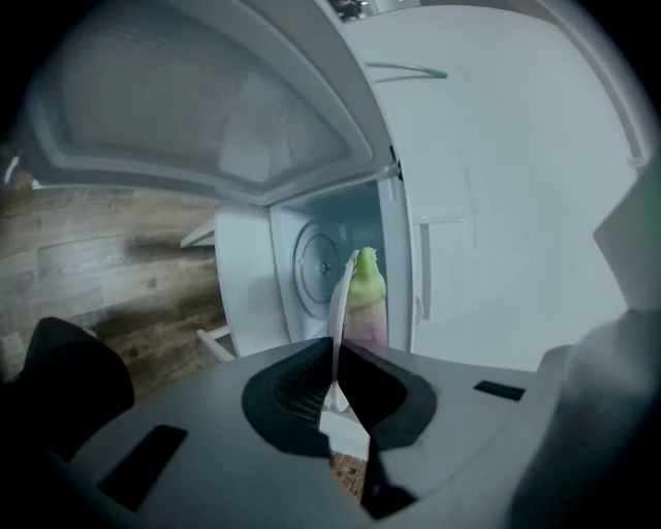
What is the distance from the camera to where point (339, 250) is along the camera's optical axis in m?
0.465

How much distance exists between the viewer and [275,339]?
0.292 metres

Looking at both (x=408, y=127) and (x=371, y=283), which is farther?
(x=408, y=127)

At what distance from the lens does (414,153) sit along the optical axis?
1.350 ft

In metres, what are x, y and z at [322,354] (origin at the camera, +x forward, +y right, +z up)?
(0.090, -0.005, -0.058)

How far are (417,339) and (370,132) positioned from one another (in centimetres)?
62.3

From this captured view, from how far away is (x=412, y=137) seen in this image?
40.2 centimetres

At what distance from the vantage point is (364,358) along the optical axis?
0.252 feet

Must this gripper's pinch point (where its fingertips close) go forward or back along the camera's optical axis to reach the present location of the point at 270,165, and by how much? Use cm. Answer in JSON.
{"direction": "forward", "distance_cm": 4.6}

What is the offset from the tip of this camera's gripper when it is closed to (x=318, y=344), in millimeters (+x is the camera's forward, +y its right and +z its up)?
(-15, -16, 0)

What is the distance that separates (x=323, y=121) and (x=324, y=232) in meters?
0.313

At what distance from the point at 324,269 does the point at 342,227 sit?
0.158m

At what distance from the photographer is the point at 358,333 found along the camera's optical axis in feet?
0.356

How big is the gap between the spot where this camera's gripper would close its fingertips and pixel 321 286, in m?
0.273

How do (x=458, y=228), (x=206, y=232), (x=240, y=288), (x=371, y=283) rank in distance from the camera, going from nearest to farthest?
(x=371, y=283) < (x=240, y=288) < (x=206, y=232) < (x=458, y=228)

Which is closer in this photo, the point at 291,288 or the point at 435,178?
the point at 291,288

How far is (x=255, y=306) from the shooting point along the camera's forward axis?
0.263 m

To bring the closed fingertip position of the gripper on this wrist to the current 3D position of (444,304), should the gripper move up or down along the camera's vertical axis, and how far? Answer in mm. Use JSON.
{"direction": "down", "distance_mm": 77}

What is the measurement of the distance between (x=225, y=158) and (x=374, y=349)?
8.50 inches

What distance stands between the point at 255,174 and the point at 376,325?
0.696ft

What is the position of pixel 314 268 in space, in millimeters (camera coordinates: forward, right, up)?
(364, -39, -11)

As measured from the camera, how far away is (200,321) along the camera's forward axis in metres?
0.480

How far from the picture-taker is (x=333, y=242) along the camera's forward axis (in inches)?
17.40

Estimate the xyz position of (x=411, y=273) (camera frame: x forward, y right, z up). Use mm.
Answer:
(177, 98, -12)

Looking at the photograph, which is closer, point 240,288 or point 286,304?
point 240,288

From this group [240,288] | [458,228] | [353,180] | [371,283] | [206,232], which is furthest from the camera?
[458,228]

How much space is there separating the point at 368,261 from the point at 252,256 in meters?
0.227
